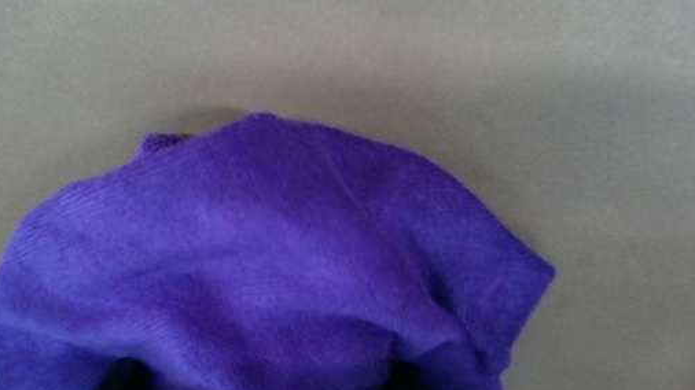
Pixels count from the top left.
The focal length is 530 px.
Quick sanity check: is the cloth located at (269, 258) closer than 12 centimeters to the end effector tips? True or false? true
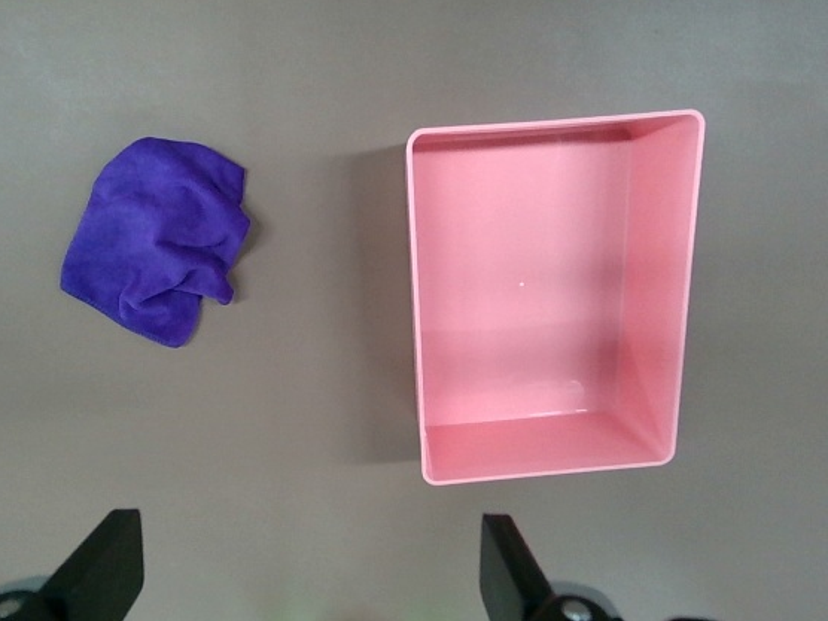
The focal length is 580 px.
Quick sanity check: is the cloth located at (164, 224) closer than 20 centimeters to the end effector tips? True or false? false
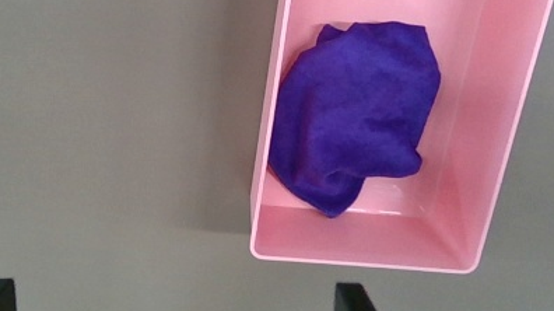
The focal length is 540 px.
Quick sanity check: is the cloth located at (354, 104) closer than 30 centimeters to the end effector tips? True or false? false
